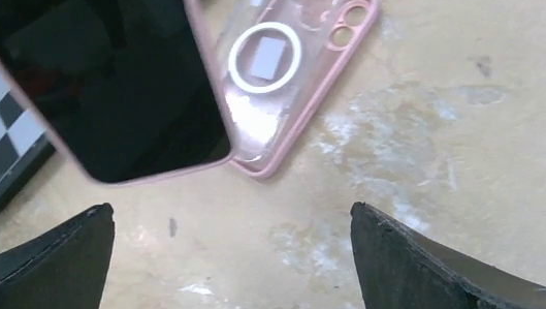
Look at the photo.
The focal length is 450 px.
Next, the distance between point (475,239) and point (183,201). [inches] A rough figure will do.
8 inches or so.
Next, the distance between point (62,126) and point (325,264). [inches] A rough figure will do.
7 inches or so.
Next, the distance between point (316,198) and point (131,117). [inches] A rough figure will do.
6 inches or so.
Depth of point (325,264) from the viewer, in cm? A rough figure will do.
The camera is 29 centimetres from point (325,264).
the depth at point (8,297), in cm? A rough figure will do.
It's roughly 8 centimetres from the lens.
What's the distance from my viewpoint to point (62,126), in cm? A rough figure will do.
The camera is 16 centimetres from point (62,126).
